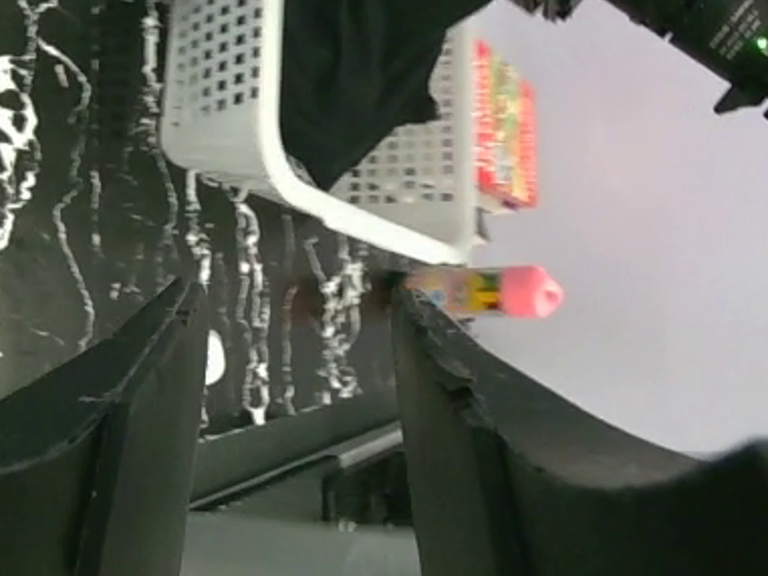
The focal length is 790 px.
1. How much space is there between your fingertips and the black cloth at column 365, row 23? Use centimeters.
Roughly 33.5 cm.
